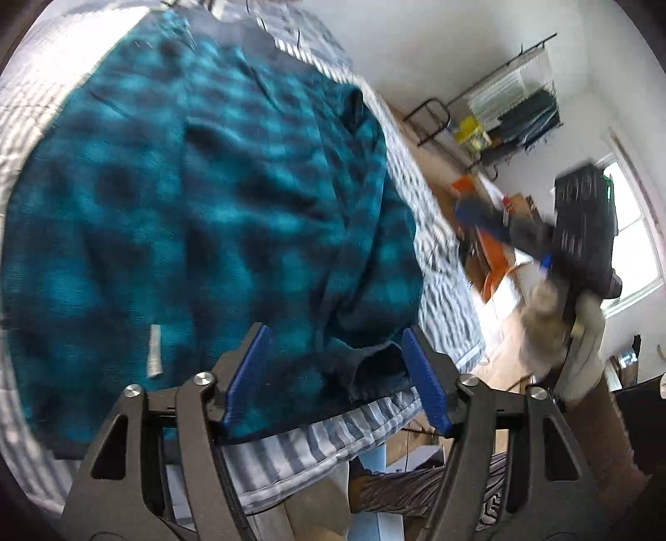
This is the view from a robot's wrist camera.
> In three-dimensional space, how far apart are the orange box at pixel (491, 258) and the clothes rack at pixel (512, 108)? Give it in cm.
about 153.9 cm
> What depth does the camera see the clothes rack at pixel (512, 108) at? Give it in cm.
about 162.7 cm
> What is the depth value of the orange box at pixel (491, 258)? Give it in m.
about 1.524 m
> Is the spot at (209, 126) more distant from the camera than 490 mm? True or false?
false
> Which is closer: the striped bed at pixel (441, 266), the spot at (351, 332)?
the spot at (351, 332)
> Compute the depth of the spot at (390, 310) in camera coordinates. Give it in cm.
about 23.7 cm
